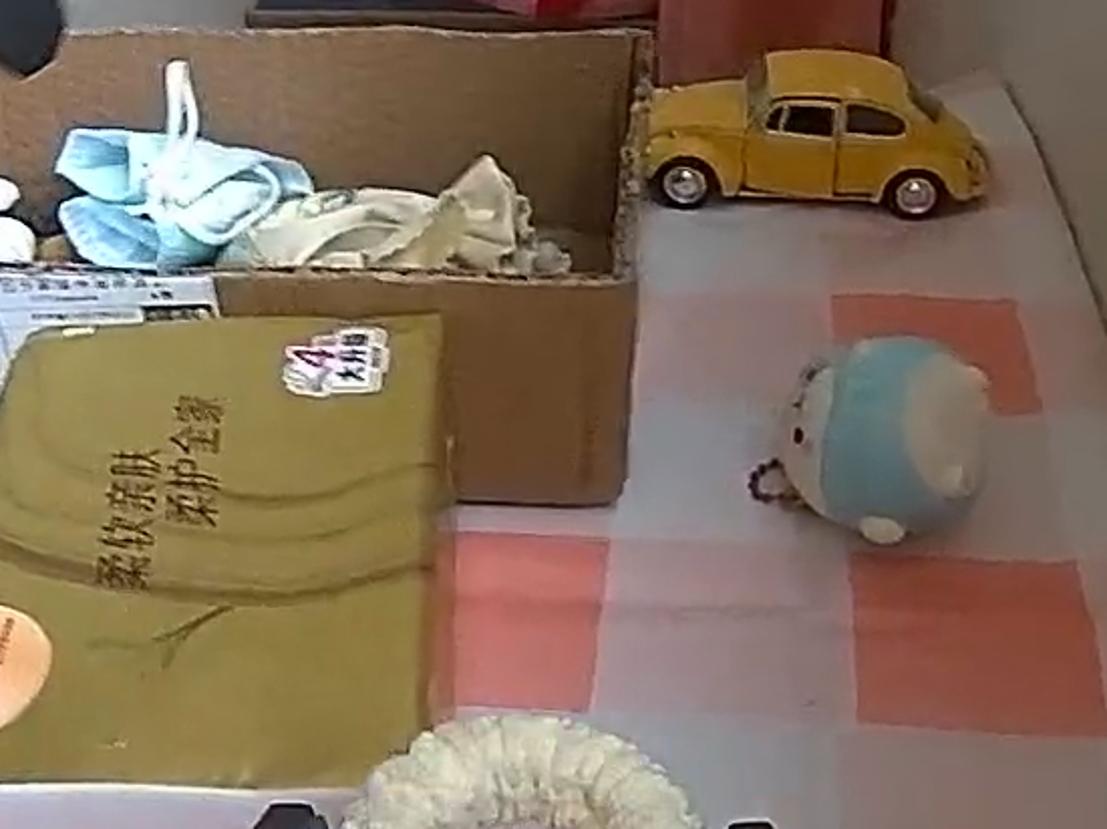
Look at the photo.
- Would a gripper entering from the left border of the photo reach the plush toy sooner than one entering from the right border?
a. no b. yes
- a
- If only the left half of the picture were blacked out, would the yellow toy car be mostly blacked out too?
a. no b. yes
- a
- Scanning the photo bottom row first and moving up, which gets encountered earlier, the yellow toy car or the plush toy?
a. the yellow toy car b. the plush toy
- b
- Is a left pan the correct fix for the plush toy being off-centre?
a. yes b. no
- b
